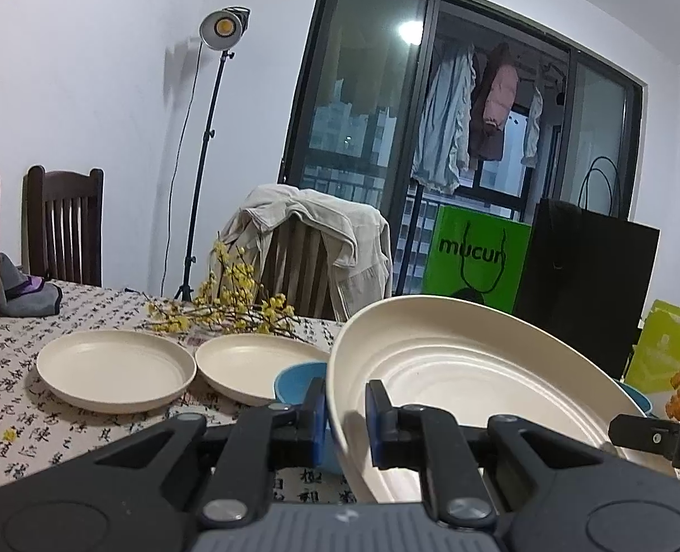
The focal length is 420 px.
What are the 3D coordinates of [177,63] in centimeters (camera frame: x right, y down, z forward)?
(-79.6, -103.7, 173.5)

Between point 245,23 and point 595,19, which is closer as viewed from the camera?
point 245,23

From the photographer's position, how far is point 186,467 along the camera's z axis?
0.077m

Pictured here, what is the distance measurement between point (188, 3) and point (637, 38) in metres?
3.055

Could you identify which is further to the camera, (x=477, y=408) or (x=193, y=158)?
(x=193, y=158)

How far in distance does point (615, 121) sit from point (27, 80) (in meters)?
3.327

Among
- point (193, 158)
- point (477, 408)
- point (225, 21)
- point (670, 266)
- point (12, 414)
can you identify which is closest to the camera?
point (477, 408)

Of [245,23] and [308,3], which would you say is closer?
[245,23]

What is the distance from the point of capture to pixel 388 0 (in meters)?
2.061

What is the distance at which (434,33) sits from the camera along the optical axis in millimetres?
2126

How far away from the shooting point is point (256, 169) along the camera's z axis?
1.998 m

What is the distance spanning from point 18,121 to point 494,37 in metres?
2.933

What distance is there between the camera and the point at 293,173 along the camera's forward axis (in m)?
2.184

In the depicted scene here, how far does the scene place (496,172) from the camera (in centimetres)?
376.5

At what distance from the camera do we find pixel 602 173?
98.71 inches

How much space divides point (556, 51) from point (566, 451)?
3149 mm

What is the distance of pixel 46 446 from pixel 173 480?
347 millimetres

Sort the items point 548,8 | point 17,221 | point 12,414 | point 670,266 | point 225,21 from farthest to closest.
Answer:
point 670,266, point 548,8, point 225,21, point 17,221, point 12,414

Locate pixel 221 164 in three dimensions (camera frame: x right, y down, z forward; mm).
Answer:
(-576, -546, 1930)

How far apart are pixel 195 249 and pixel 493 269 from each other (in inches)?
60.34

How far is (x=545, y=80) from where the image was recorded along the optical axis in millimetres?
2829

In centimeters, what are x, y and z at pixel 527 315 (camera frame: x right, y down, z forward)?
(36.3, 7.5, 75.1)

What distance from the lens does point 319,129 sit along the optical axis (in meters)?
2.228
